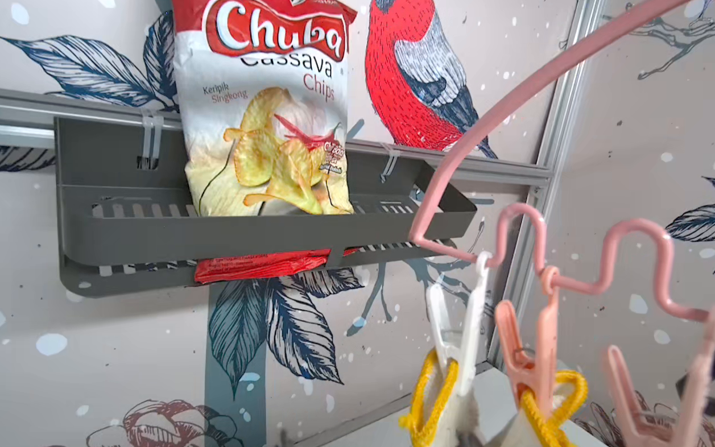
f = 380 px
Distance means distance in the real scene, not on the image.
Q: For the log: distance between point column 409, row 63 and point column 240, row 427? Round it.
A: 55 cm
Q: Distance from point column 703, row 132 to point column 64, row 323? Round it.
A: 91 cm
Q: I'm trying to figure out if point column 703, row 132 or point column 64, row 323 is closer to the camera. Which?
A: point column 64, row 323
Q: What's the camera's distance to point column 308, row 409? Round it.
A: 62 cm
Q: Compute the depth of point column 409, row 63 in camera coordinates. Round it.
A: 56 cm
Q: Depth of point column 364, row 23 from the viewer? Round it.
A: 50 cm
Q: Looking at this photo, what's the depth of point column 131, row 400? Round it.
A: 45 cm
Q: Find the depth of point column 240, row 427. Round it.
A: 55 cm
